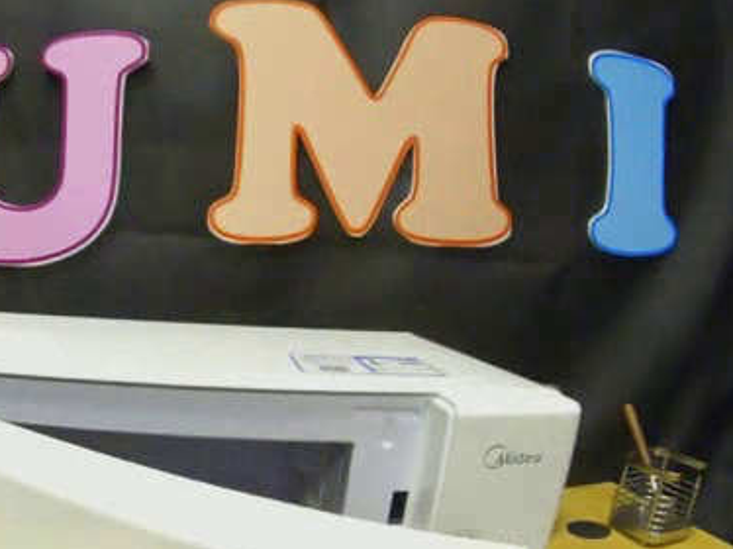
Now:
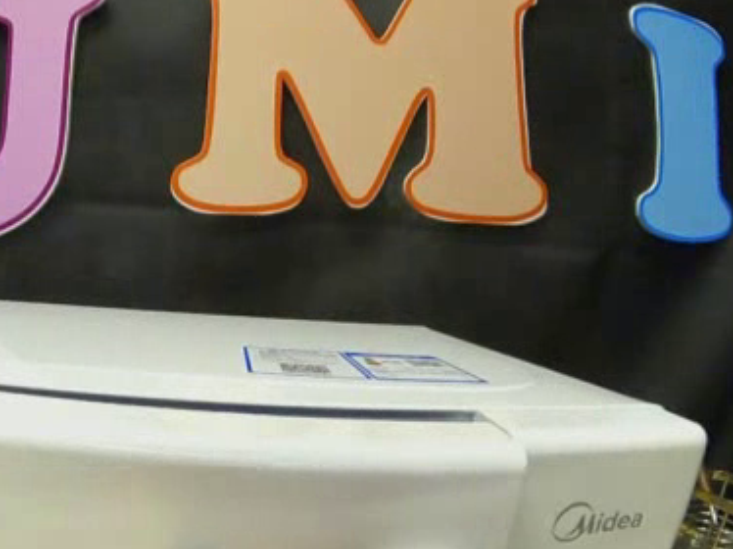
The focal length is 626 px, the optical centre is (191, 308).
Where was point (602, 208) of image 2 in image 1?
[560, 230]
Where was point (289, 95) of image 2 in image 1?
[302, 144]
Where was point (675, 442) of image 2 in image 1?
[555, 409]
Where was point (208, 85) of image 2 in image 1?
[237, 137]
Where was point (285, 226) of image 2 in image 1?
[298, 251]
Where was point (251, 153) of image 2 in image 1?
[272, 193]
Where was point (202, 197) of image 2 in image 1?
[233, 229]
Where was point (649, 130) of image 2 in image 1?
[602, 162]
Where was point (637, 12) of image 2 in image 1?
[597, 59]
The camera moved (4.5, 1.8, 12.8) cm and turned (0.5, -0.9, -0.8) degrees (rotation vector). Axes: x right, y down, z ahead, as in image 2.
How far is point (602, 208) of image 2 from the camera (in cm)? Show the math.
Match in image 1: (560, 230)
Lens distortion: too large to triangulate
Estimated depth ≈ 50.4 cm
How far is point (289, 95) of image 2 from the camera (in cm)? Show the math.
Match in image 1: (302, 144)
Lens distortion: too large to triangulate
Estimated depth ≈ 50.7 cm
